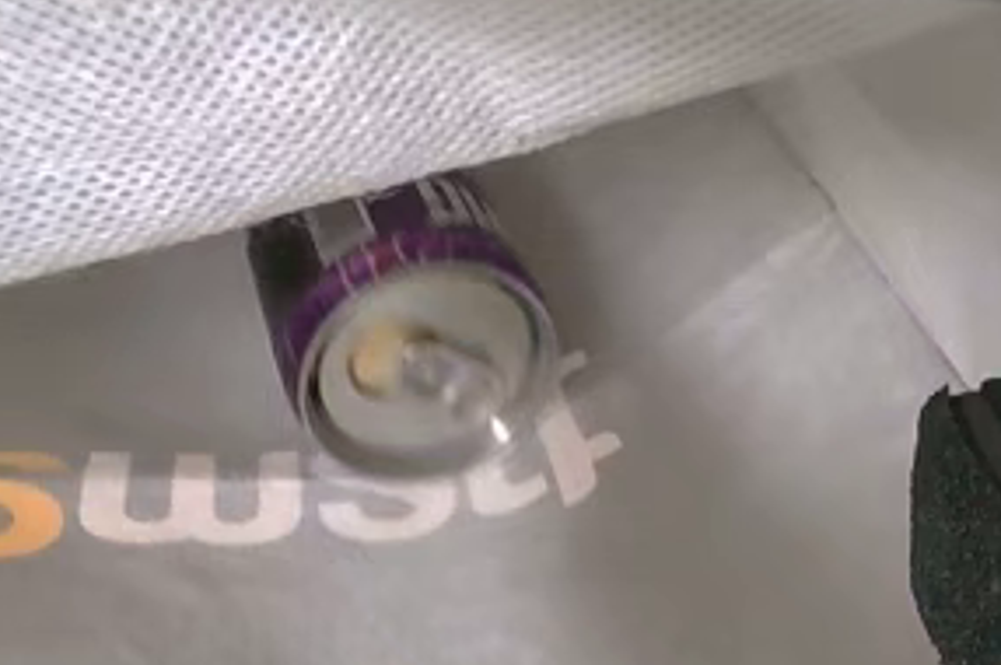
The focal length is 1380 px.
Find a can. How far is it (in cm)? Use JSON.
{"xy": [414, 341], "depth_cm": 28.6}
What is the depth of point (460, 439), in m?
0.300
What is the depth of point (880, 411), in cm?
23.7
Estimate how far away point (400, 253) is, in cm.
27.8
